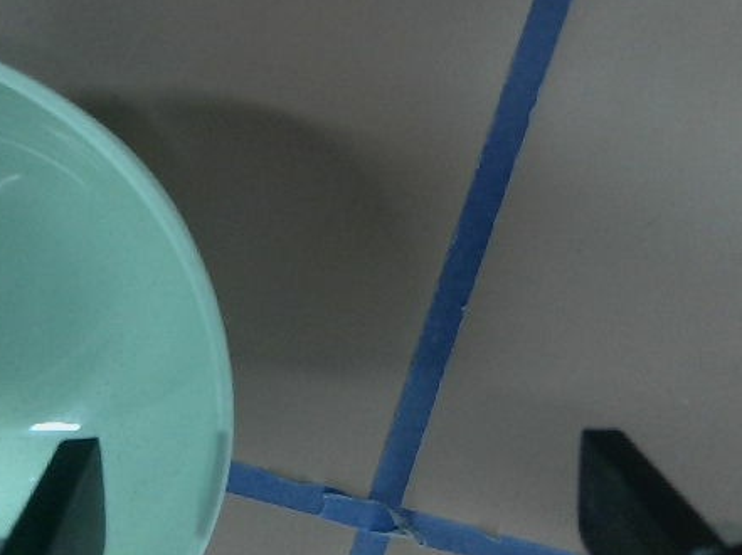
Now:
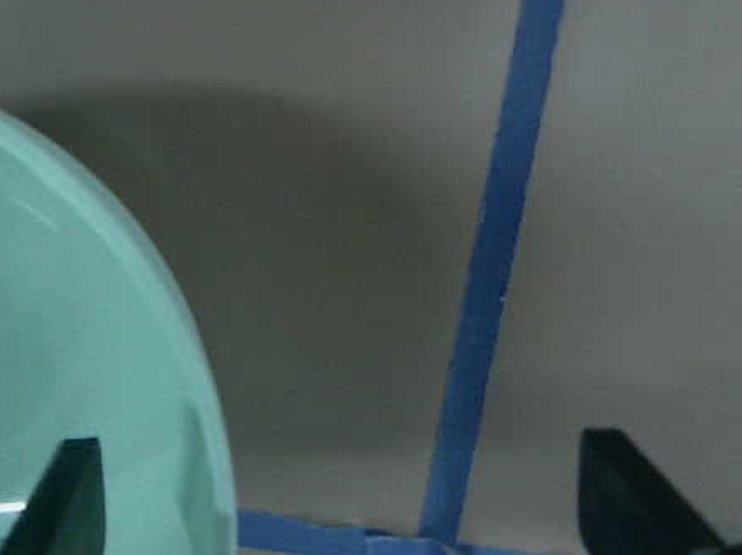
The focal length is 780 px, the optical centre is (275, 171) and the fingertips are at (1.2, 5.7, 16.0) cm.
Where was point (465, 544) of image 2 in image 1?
[407, 509]
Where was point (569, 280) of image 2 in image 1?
[529, 289]
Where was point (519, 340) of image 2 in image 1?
[477, 341]
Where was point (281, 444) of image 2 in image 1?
[259, 407]
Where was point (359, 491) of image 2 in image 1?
[324, 455]
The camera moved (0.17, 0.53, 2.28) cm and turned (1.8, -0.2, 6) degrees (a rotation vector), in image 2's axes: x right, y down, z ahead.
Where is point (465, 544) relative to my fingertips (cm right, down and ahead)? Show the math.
In image 1: (407, 509)
Lens distortion: small
With the camera's turn undone = (407, 509) rotated by (-1.8, 0.2, -6) degrees = (448, 523)
Shift in y = 523 - 544 = -21 px
Pixels from centre = 523 - 171 = 352 px
Depth = (focal length * move down - pixels from centre * move ahead) / shift = (780 * 0.53 - 352 * 2.28) / (-21) = (413.4 - 802.56) / (-21) = -389.16 / (-21) = 18.5 cm
Right of the camera = (x - centre x) * depth / focal length = (465 - 275) * 18.5 / 780 = 4.5 cm
Down from the camera = (y - centre y) * depth / focal length = (544 - 171) * 18.5 / 780 = 8.8 cm
From the fingertips = (right, down, depth) - fingertips = (4.5, 8.8, 18.5) - (1.2, 5.7, 16.0) = (3.3, 3.1, 2.5) cm
Would the fingertips close on that exact spot? no
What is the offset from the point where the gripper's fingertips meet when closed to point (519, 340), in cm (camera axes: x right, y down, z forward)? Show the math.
In image 1: (477, 341)
Lens distortion: small
With the camera's turn undone = (477, 341) rotated by (-1.8, 0.2, -6) degrees = (499, 345)
Shift in x = 499 - 519 = -20 px
Pixels from centre = 499 - 275 = 224 px
Depth = (focal length * move right - pixels from centre * move ahead) / shift = (780 * 0.17 - 224 * 2.28) / (-20) = (132.6 - 510.72) / (-20) = -378.12 / (-20) = 18.9 cm
Right of the camera = (x - centre x) * depth / focal length = (519 - 275) * 18.9 / 780 = 5.9 cm
Down from the camera = (y - centre y) * depth / focal length = (340 - 171) * 18.9 / 780 = 4.1 cm
From the fingertips = (right, down, depth) - fingertips = (5.9, 4.1, 18.9) - (1.2, 5.7, 16.0) = (4.7, -1.6, 2.9) cm
Would the fingertips close on that exact spot? no
